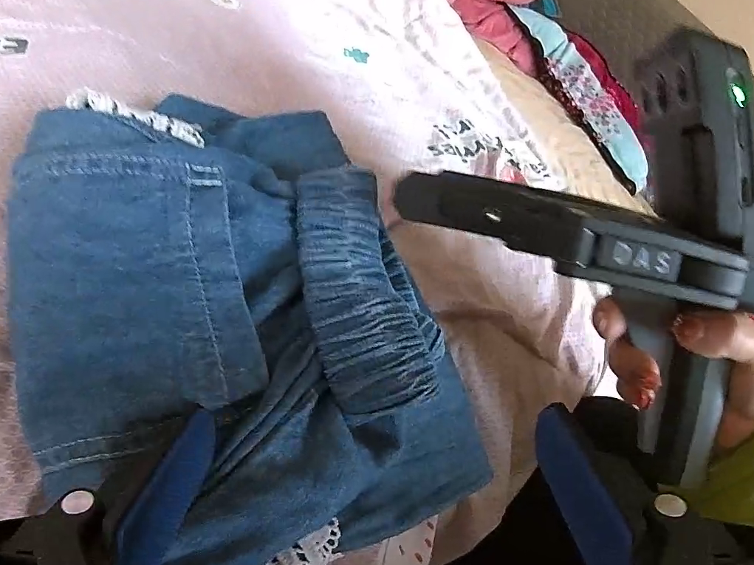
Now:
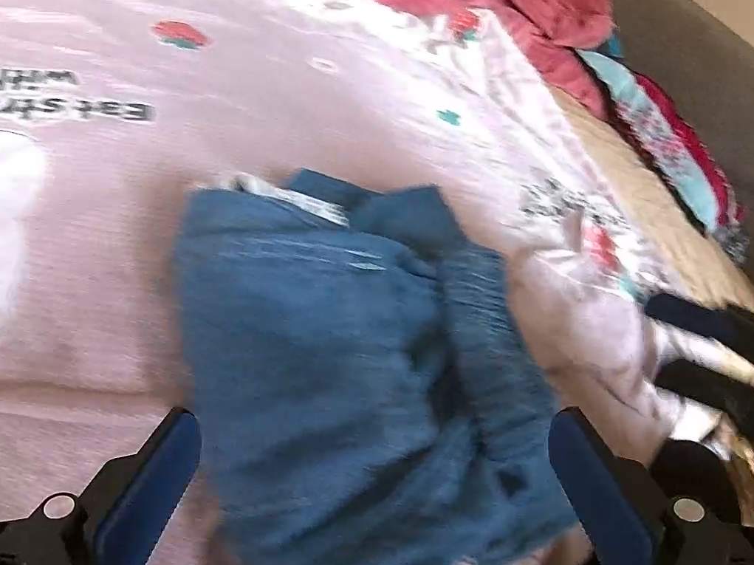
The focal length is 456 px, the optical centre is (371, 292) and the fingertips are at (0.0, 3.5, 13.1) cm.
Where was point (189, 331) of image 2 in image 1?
[11, 260]
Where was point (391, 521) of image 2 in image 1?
[205, 485]
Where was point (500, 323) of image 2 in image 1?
[363, 248]
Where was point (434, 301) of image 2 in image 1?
[289, 224]
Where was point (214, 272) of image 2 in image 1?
[37, 192]
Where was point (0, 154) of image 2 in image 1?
out of view
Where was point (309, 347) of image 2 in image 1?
[131, 274]
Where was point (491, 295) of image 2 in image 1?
[356, 218]
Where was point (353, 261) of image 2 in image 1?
[191, 177]
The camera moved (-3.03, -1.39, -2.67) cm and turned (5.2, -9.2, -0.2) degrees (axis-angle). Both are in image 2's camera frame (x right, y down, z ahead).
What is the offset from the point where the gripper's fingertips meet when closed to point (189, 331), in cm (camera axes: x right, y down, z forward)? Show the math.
Match in image 1: (11, 260)
Lens distortion: too large to triangulate
Depth by eye ≈ 16.0 cm
Right of the camera ≈ -6.8 cm
Down from the camera ≈ 1.4 cm
From the fingertips = (right, down, depth) - fingertips = (-6.8, 1.4, 16.0) - (0.0, 3.5, 13.1) = (-6.8, -2.1, 2.9) cm
Between the fingers? no
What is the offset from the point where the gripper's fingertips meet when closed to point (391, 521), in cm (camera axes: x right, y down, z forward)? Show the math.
Match in image 1: (205, 485)
Lens distortion: too large to triangulate
Depth by eye ≈ 13.2 cm
Right of the camera ≈ 0.6 cm
Down from the camera ≈ 7.3 cm
From the fingertips = (right, down, depth) - fingertips = (0.6, 7.3, 13.2) - (0.0, 3.5, 13.1) = (0.6, 3.8, 0.1) cm
Between the fingers? no
